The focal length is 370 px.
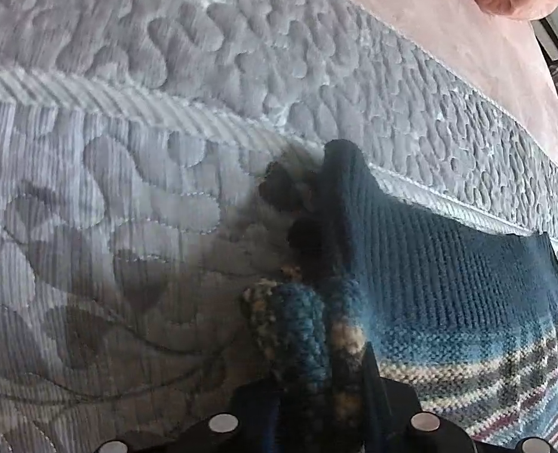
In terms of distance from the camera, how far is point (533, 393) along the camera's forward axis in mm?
232

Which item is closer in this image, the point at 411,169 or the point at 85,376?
the point at 85,376

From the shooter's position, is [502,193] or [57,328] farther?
[502,193]

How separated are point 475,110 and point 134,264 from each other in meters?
0.35

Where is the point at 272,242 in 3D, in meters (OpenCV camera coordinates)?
(-0.003, 0.007, 0.164)

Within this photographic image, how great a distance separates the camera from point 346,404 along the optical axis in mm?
106

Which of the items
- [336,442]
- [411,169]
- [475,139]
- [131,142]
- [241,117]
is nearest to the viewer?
[336,442]

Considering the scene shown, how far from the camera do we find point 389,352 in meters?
0.16

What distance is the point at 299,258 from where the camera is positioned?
6.67 inches

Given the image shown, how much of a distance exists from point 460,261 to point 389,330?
96 millimetres

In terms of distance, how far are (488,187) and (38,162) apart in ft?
1.15

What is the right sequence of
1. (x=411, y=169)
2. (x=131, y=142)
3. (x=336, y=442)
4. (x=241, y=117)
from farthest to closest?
1. (x=411, y=169)
2. (x=241, y=117)
3. (x=131, y=142)
4. (x=336, y=442)

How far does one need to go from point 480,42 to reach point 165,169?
0.47 metres

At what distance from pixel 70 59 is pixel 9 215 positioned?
2.70 inches

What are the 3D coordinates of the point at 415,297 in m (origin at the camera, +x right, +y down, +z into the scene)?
(0.073, 0.038, 0.184)

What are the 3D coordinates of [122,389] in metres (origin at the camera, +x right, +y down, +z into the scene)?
(-0.059, 0.058, 0.117)

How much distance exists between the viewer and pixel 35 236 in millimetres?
110

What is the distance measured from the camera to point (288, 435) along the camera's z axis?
0.11 m

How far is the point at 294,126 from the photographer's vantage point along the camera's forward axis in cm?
18.5

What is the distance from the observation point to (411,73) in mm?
268

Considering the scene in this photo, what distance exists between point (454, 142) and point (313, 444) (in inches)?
10.62

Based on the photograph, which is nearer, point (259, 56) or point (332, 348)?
point (332, 348)

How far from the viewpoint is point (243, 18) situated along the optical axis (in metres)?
0.18
